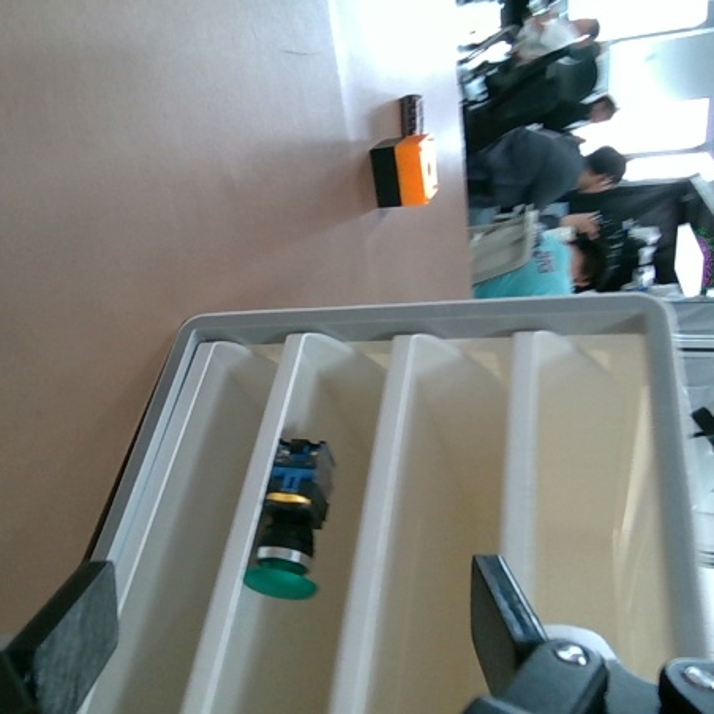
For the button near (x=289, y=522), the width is 3.3 cm.
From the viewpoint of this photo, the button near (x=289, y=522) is 31.4 cm away.
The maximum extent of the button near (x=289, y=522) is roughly 8.0 cm.
